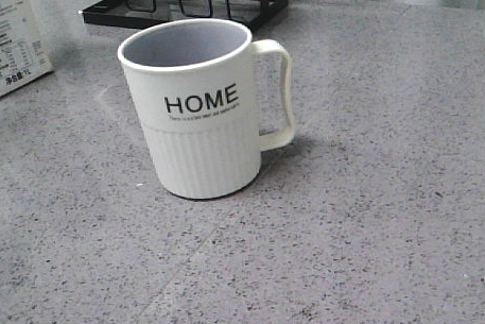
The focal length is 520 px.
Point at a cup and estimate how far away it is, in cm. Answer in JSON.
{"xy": [190, 73], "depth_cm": 28.2}
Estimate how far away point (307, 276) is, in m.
0.29
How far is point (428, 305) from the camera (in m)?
0.27
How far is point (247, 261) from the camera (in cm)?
30.6
